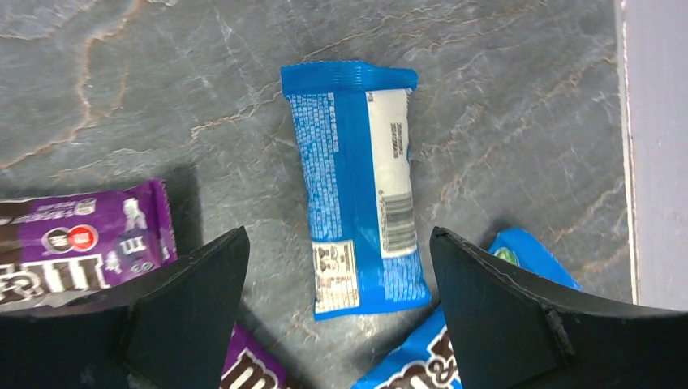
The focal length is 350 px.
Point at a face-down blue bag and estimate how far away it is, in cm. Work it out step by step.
Pixel: (358, 186)
Edges: (347, 61), (374, 313)
Size in pixels = √((374 - 347)² + (313 - 61)²) = 253 px
True size ≈ 12.9 cm
Depth = focal length × true size / size in pixels = 350 × 12.9 / 253 = 17.8 cm
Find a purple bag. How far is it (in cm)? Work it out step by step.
Pixel: (74, 252)
Edges: (76, 195), (90, 289)
Size in pixels = √((90 - 76)² + (289 - 195)²) = 95 px
True size ≈ 4.5 cm
Depth = focal length × true size / size in pixels = 350 × 4.5 / 95 = 16.6 cm
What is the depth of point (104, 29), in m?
0.163
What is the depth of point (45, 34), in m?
0.161
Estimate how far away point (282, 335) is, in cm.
20.0
